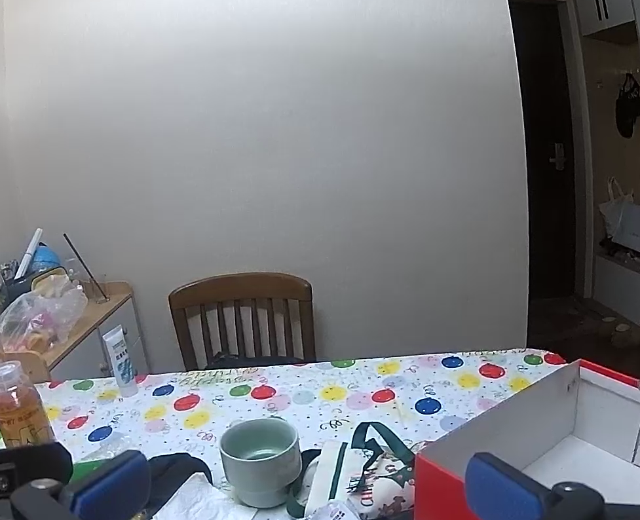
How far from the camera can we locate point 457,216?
1.481m

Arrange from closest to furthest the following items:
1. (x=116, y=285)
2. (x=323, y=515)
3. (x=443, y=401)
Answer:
1. (x=323, y=515)
2. (x=443, y=401)
3. (x=116, y=285)

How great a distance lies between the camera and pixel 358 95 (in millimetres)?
1407

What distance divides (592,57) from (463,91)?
2.087m

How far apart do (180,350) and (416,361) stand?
3.022 ft

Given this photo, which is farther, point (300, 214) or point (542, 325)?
point (542, 325)

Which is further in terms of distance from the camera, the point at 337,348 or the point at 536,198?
the point at 536,198

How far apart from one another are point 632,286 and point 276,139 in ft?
7.701

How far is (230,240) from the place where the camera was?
58.16 inches

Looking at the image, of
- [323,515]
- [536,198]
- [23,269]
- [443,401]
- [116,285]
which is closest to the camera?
[323,515]

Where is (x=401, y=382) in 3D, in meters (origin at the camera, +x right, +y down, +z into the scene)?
(0.128, 0.190, 0.743)

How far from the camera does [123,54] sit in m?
1.352

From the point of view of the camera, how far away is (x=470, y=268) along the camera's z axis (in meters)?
1.514

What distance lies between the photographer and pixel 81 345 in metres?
1.079

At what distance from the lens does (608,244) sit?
9.351 ft

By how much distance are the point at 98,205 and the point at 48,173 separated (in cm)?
21.9

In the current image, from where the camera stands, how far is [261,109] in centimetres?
140.8

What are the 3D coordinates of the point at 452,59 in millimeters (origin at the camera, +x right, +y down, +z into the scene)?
(405, -631, 1389)

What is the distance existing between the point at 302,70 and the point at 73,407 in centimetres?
110.3

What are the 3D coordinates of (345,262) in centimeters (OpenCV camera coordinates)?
(7.8, 0.6, 150.0)

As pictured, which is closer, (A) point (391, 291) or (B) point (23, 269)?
(B) point (23, 269)

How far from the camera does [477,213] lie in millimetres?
1481

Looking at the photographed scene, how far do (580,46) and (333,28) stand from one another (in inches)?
89.74
